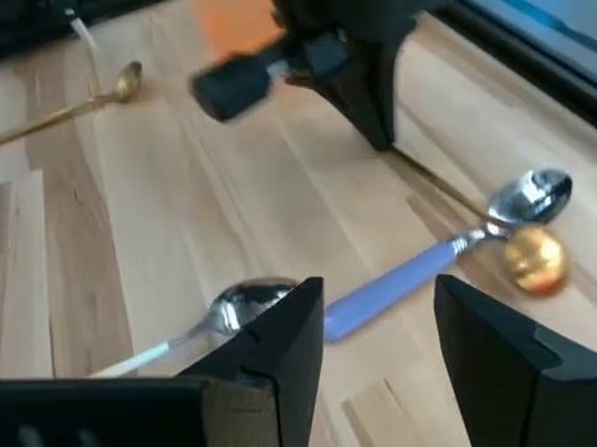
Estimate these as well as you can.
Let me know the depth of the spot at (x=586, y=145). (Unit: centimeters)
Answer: 24.2 centimeters
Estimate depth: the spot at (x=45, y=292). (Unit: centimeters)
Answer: 26.8 centimeters
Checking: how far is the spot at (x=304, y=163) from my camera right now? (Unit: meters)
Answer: 0.287 meters
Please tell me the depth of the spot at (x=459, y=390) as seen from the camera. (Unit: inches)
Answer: 3.3 inches
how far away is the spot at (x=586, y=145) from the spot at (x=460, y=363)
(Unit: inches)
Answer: 9.2 inches
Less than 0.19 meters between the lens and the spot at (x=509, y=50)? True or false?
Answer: false
